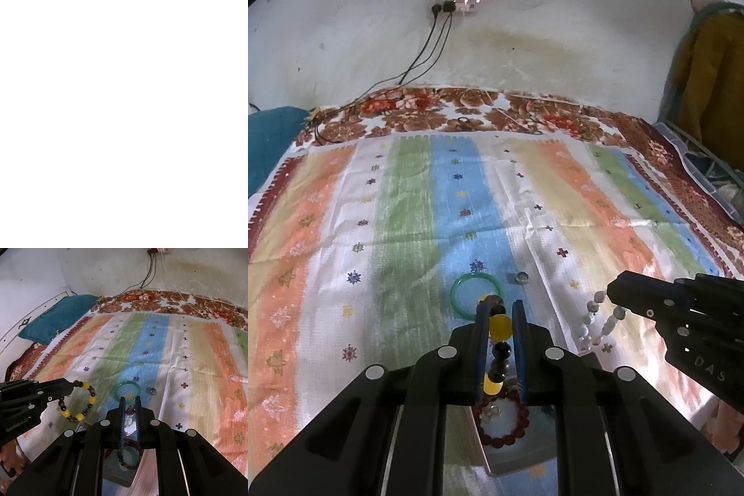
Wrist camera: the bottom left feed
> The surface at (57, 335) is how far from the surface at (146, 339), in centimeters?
About 57.2 cm, straight-line.
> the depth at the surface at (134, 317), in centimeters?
61.5 cm from the camera.
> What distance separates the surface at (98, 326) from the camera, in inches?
Close to 24.5 in.
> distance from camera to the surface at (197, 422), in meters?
Depth: 0.219 m.
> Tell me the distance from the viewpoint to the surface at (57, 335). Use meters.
It's roughly 0.653 m from the lens.
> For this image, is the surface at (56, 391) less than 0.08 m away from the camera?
No.
